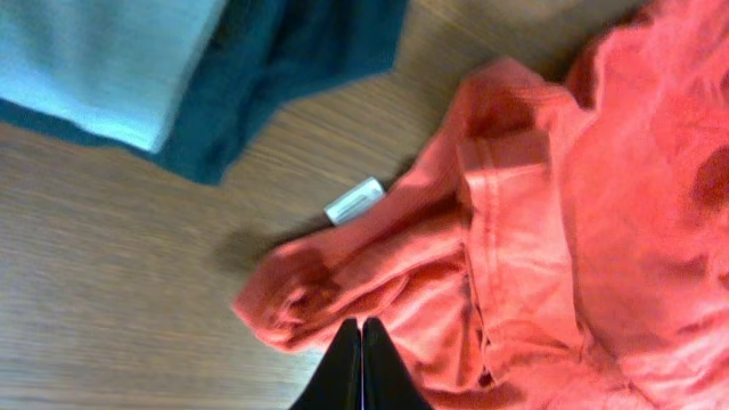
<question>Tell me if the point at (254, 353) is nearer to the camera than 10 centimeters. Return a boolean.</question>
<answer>false</answer>
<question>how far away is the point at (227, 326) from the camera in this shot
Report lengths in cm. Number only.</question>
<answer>20.5</answer>
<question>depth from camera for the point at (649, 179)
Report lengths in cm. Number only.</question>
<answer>27.3</answer>
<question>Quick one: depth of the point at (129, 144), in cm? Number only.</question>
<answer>11.6</answer>
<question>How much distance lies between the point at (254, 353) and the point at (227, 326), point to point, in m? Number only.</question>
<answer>0.025</answer>
